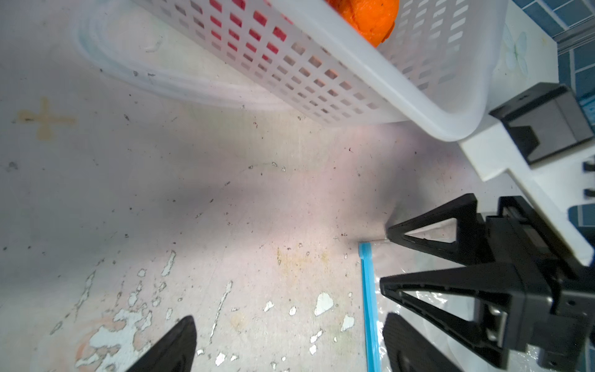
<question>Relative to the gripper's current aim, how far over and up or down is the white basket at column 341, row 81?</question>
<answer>Right: 0.032 m / up: 0.092 m.</answer>
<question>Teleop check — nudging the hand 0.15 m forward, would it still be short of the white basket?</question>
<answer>No.</answer>
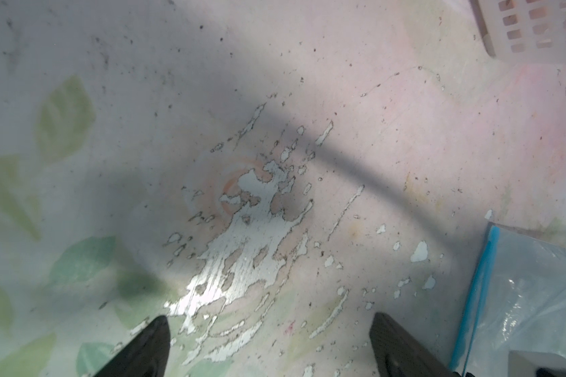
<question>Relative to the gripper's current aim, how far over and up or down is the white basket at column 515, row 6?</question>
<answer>Right: 0.177 m / up: 0.126 m.</answer>
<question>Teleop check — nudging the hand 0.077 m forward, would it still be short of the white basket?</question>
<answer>Yes.</answer>
